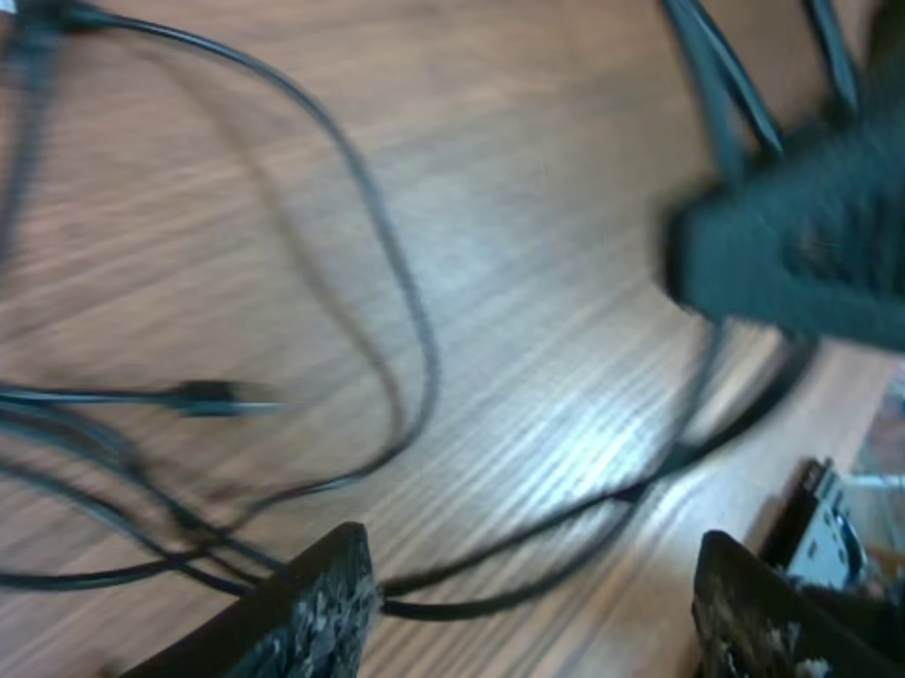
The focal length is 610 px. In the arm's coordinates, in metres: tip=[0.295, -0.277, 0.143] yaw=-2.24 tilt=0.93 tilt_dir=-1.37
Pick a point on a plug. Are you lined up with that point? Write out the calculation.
Plug: at (208, 396)
Spot straight below the gripper: (244, 504)
Gap right in the image ≈ -0.016 m
Gap up in the image ≈ 0.036 m
Image right, in the arm's axes = (cos(yaw), sin(yaw)) = (cos(-2.24), sin(-2.24)) = (-0.620, -0.784)
Image up, in the arm's axes = (-sin(yaw), cos(yaw)) = (0.784, -0.620)
Move = gap right · image right + gap up · image up = -0.016 · (-0.620, -0.784) + 0.036 · (0.784, -0.620) = (0.038, -0.010) m
Goal = tip + move = (0.295, -0.277) + (0.038, -0.010) = (0.333, -0.287) m
Length of the move = √(0.038² + (-0.010)²) = 0.039 m
Lined up (within 0.02 m)? 0.039 ≥ 0.02, so no
